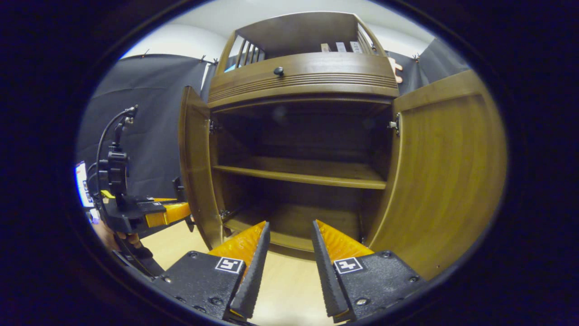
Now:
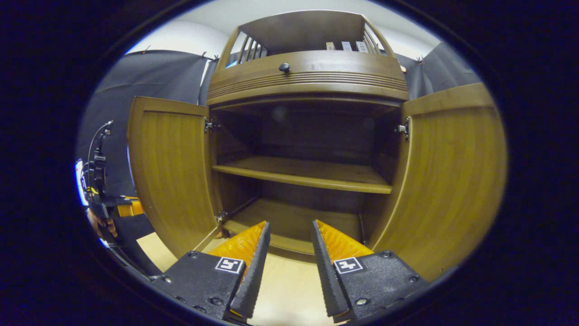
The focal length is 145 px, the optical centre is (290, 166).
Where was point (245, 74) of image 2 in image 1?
[244, 78]
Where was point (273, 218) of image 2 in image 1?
[274, 217]
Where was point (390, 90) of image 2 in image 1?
[380, 88]
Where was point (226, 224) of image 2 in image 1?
[228, 222]
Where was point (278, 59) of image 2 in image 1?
[275, 62]
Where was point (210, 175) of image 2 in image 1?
[212, 175]
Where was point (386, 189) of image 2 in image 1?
[380, 184]
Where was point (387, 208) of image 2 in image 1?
[382, 203]
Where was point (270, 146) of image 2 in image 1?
[270, 146]
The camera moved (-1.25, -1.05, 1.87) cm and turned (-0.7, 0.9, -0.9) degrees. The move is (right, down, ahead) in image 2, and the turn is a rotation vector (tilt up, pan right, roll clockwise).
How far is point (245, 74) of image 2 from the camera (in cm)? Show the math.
In image 1: (244, 78)
Lens distortion: too large to triangulate
Estimated depth ≈ 30.8 cm
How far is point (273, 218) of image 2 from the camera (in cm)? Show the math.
In image 1: (274, 217)
Lens distortion: too large to triangulate
Estimated depth ≈ 59.5 cm
